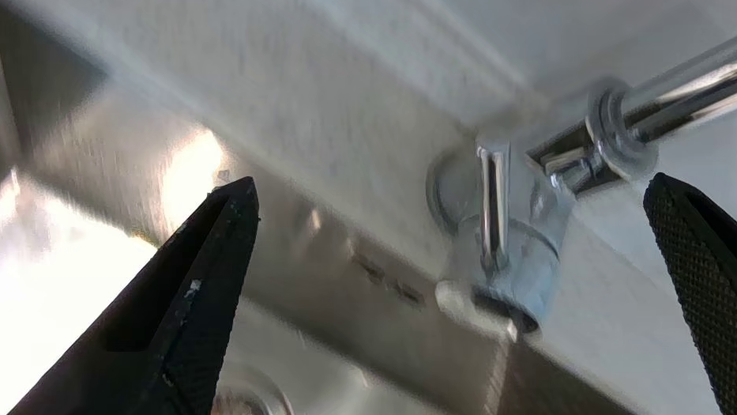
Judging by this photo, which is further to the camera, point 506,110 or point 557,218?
point 506,110

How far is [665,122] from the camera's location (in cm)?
17.7

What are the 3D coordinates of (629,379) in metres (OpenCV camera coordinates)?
(0.188, 0.125, 0.353)

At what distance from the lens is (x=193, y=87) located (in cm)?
24.3

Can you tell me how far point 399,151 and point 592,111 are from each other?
0.117m

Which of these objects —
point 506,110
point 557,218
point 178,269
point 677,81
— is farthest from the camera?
point 506,110

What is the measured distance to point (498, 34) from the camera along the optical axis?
0.258 m

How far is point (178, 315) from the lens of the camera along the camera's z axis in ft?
0.265

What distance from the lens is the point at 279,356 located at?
436mm

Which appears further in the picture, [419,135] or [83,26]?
[419,135]

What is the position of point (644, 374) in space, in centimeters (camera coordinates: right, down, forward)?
(20.6, 12.4, 36.3)

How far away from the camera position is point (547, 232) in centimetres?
20.5

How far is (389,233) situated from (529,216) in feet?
0.287

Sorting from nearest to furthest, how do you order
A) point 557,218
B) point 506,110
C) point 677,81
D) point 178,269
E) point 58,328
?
point 178,269 < point 677,81 < point 557,218 < point 506,110 < point 58,328

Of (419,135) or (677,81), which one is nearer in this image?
(677,81)

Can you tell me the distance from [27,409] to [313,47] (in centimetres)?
24.0

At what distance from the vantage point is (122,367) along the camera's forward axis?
0.239 feet

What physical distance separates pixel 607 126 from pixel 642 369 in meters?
0.259

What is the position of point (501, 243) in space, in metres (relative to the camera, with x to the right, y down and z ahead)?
(0.052, 0.014, 0.194)

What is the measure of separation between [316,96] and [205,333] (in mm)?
200

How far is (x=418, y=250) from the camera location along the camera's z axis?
27.7 centimetres

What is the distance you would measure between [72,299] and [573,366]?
1.161 feet

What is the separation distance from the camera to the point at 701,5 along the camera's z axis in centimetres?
21.0
